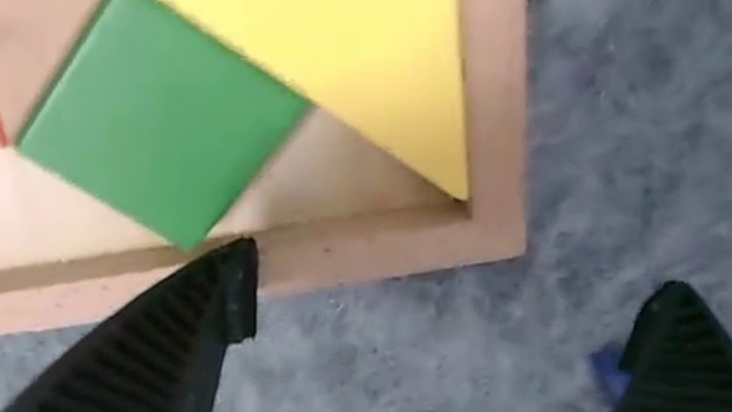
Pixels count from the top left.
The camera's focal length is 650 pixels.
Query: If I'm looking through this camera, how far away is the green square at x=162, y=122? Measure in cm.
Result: 11.3
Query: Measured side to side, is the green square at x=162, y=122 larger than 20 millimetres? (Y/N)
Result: Y.
